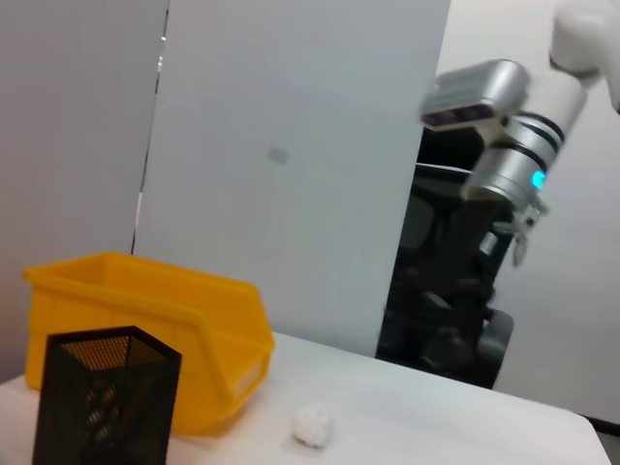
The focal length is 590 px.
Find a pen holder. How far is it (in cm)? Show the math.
Pixel: (104, 396)
Opposite edges: (41, 390), (174, 407)
Size in the image = √((174 - 41)² + (407 - 390)²) = 134 px
True size ≈ 9.4 cm
Depth = focal length × true size / size in the image = 590 × 9.4 / 134 = 41.4 cm
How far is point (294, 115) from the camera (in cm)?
85.2
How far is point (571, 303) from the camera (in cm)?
225.6
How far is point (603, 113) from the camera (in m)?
2.124
